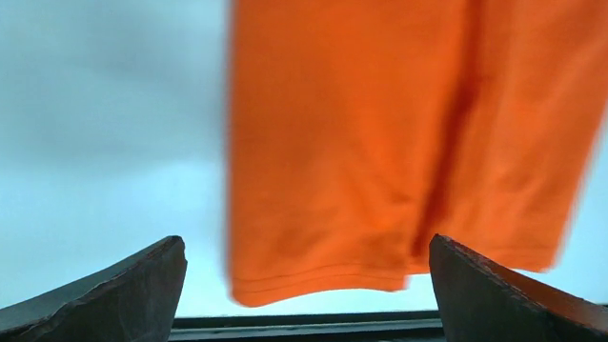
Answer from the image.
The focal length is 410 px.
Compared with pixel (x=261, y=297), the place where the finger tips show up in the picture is higher.
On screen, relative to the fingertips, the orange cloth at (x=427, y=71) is higher.
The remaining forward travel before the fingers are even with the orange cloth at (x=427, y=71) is 107 mm.
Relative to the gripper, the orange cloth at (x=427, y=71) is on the right.
